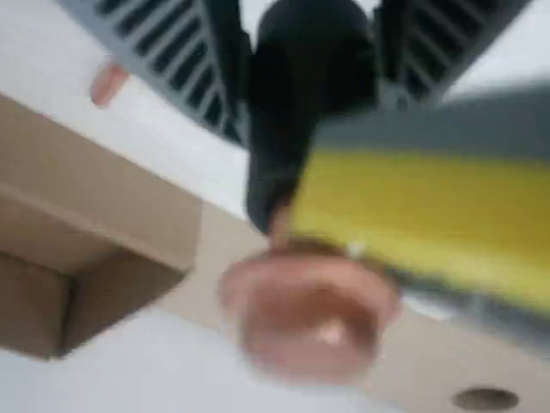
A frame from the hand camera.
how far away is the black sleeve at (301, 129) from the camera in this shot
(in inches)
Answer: 4
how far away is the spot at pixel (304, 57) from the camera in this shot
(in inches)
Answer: 4
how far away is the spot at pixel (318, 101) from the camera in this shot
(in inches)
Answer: 4
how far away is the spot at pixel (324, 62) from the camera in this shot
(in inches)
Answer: 4
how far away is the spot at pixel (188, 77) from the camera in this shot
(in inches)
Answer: 3
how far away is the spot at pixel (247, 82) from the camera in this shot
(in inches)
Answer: 4
